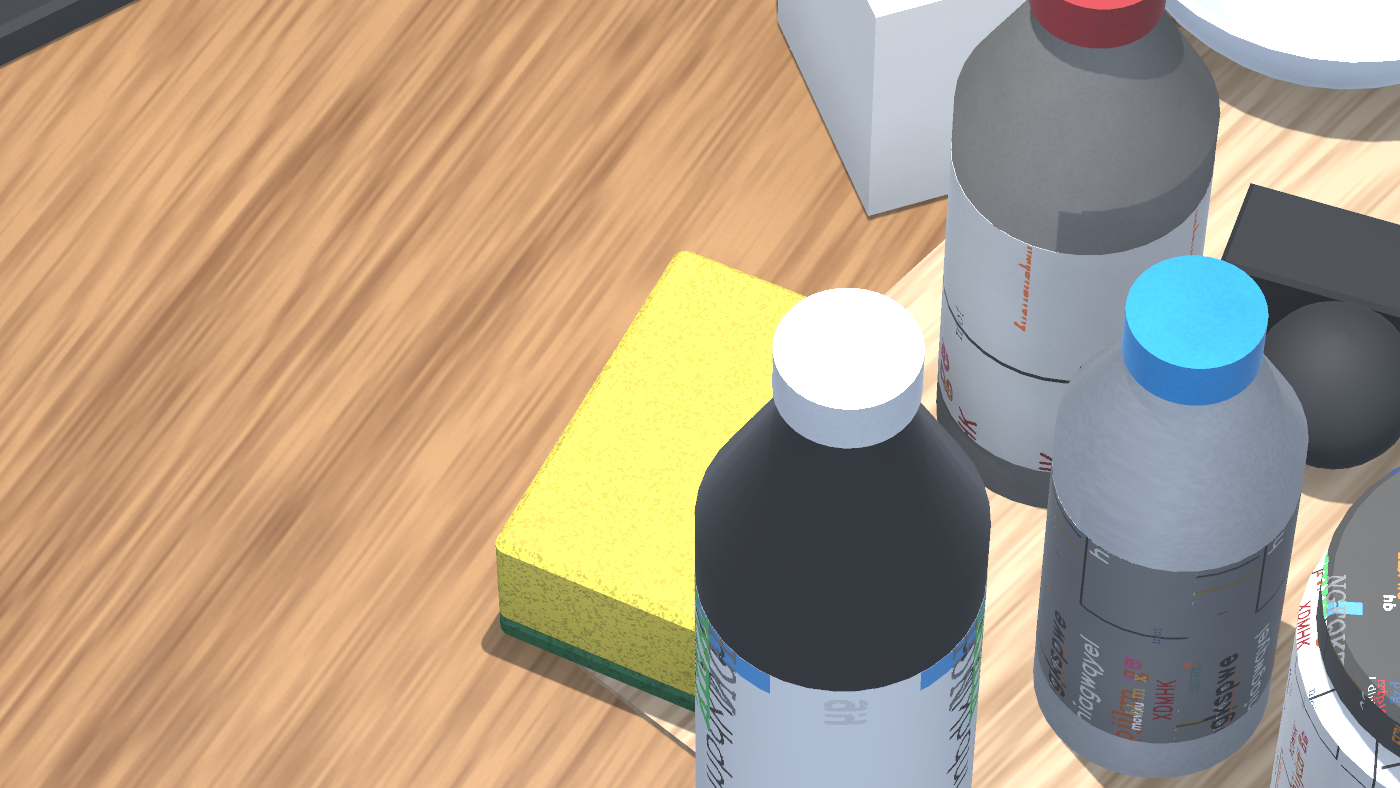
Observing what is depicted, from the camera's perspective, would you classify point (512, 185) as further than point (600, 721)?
Yes

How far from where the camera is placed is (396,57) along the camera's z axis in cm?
131.5

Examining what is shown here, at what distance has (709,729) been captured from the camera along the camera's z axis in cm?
110.6

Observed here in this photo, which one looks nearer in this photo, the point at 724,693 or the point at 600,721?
the point at 724,693

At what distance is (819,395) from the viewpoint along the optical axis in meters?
1.012

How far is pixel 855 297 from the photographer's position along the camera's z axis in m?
1.027

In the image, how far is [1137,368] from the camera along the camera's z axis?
1.089 meters

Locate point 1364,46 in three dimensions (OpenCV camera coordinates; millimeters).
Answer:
(168, -88, 1309)

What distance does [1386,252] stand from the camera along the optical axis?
1.241 m

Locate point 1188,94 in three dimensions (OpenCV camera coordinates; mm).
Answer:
(108, -66, 1138)

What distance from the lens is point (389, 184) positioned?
50.82 inches

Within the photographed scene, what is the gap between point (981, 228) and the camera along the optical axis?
3.806ft

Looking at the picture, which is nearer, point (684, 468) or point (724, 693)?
point (724, 693)

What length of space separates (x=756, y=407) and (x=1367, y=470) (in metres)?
0.151

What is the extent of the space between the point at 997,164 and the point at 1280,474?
0.312ft

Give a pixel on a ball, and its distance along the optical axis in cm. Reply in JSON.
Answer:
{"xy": [1341, 379], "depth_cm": 120.6}

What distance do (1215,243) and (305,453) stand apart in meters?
0.230

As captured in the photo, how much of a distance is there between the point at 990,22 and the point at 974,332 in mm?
88
